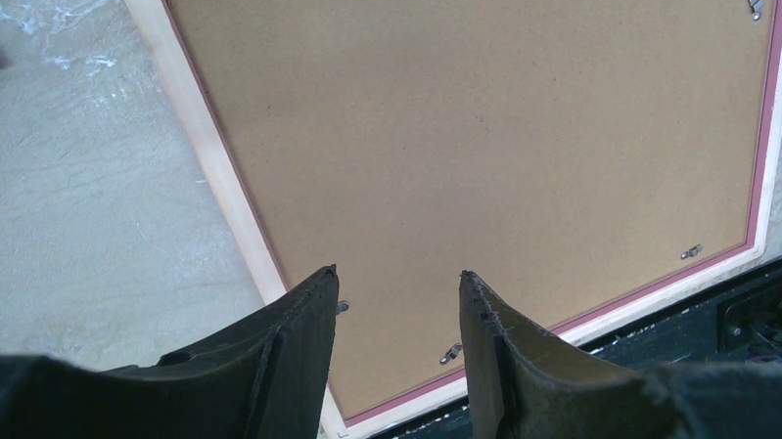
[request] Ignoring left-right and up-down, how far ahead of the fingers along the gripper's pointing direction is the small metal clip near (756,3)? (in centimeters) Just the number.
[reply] 25.2
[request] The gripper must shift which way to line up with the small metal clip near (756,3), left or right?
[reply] right
